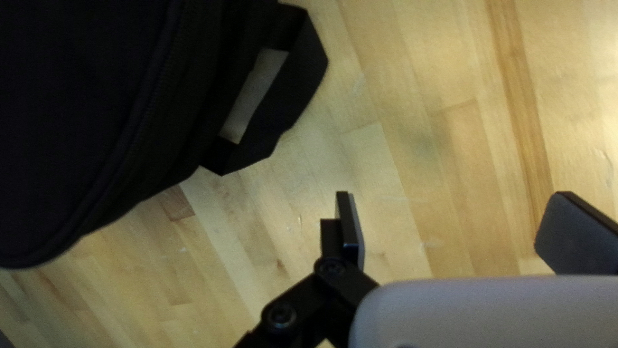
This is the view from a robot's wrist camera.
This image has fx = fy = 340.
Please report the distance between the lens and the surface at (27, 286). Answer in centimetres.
Around 39.1 cm.
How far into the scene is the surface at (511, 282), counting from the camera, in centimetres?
About 7.8 cm from the camera.
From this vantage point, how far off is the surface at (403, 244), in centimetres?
Roughly 24.7 cm from the viewpoint.
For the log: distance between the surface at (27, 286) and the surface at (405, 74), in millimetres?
My estimate is 465 mm.
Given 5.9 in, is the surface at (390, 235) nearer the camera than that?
no
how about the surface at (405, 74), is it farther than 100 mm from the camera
yes
